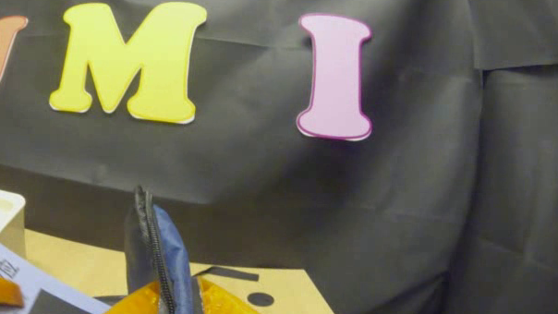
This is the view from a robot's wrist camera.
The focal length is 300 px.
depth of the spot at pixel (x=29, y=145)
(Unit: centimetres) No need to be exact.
54cm
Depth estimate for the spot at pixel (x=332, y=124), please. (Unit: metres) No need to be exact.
0.63m
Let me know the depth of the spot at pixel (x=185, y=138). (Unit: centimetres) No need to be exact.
60cm
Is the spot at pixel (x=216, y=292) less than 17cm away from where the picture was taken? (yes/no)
yes
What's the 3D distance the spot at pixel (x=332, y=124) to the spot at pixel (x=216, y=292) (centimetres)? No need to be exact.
55cm
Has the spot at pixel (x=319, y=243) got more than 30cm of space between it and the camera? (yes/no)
yes
